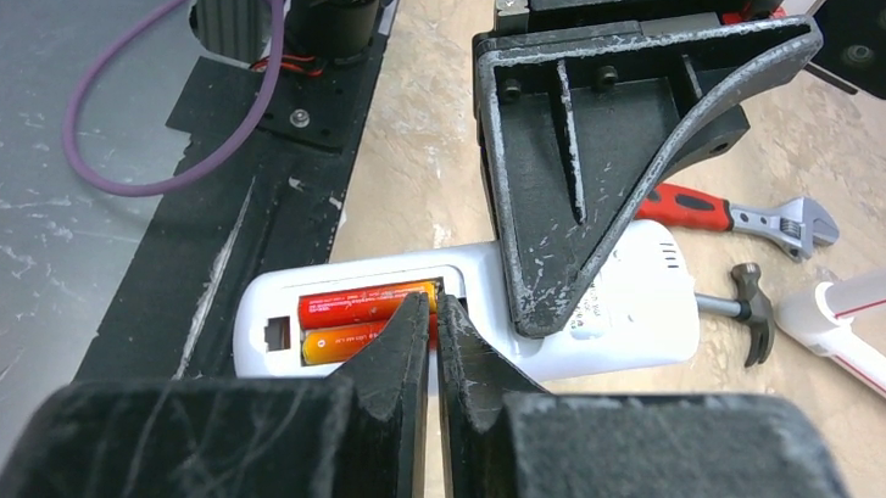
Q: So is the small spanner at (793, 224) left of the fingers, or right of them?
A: Hmm, right.
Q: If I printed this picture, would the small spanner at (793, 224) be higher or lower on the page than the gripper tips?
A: In the picture, the small spanner at (793, 224) appears higher than the gripper tips.
